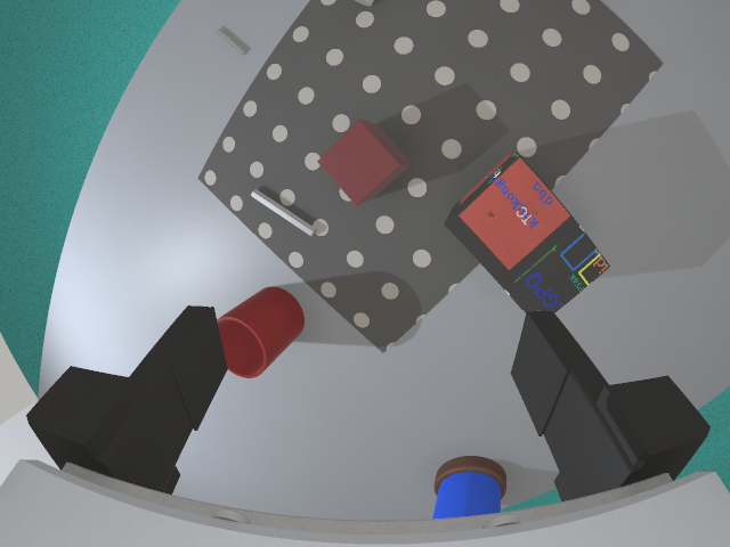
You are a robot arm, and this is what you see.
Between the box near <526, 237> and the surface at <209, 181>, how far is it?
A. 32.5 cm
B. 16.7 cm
A. 32.5 cm
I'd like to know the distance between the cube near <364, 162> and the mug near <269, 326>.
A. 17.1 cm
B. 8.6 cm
A. 17.1 cm
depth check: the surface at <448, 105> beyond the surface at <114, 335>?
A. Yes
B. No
B. No
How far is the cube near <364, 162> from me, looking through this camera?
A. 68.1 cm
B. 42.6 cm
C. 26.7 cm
C. 26.7 cm
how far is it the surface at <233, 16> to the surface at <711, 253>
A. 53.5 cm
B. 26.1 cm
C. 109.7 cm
A. 53.5 cm
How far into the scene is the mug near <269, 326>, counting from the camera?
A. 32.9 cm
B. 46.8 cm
A. 32.9 cm
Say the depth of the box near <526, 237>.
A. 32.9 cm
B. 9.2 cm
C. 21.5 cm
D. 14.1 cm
C. 21.5 cm
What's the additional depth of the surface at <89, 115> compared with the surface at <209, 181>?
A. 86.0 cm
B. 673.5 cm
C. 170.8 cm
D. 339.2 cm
A. 86.0 cm
